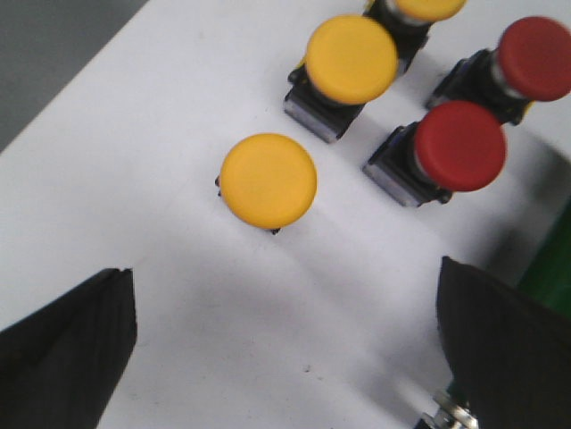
- the yellow button at (268, 179) depth (from camera) (inches): 6.8
- Distance (the white tabletop at (135, 161), the yellow button at (268, 179)) (inches): 4.1
- the white tabletop at (135, 161) distance from lens (inches): 9.6
- point (396, 415) camera depth (inches): 9.4
- greater camera distance (point (102, 261), point (481, 344)): point (102, 261)
- further back: point (240, 268) or point (268, 217): point (240, 268)
